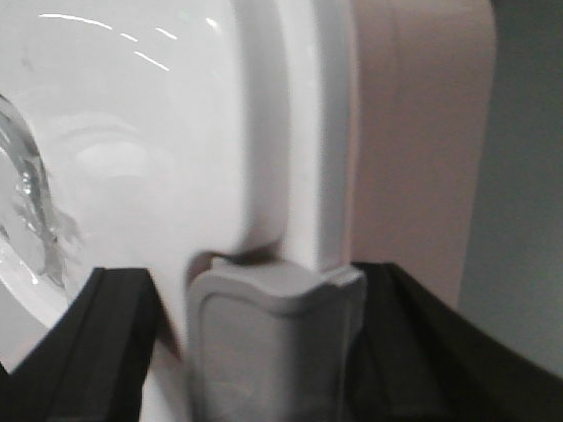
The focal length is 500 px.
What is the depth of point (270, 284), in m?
0.088
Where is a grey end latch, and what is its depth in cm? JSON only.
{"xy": [275, 326], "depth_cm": 8.6}
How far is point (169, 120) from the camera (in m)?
0.103
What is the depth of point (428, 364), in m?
0.083
